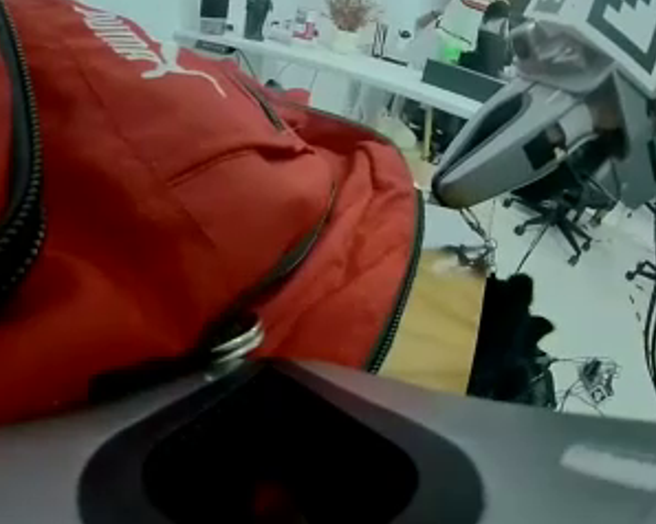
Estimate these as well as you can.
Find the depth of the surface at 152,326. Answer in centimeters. Estimated at 7.4 cm.
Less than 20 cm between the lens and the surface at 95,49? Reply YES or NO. YES
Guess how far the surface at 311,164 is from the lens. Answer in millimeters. 177 mm.
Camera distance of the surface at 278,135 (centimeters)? 15.4 cm from the camera.
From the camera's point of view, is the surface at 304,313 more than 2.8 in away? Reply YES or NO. YES
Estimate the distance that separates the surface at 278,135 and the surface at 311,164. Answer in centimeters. Straight line: 2.9 cm.
